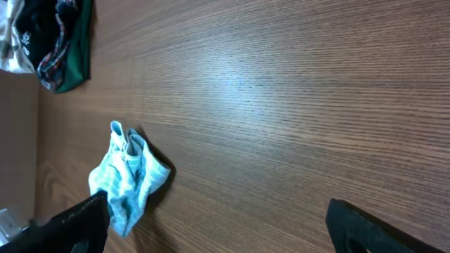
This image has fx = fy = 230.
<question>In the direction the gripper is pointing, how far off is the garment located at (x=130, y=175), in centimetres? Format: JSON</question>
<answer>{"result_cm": 19.0}</answer>
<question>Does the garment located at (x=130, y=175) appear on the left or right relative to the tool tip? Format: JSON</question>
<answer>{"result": "left"}</answer>
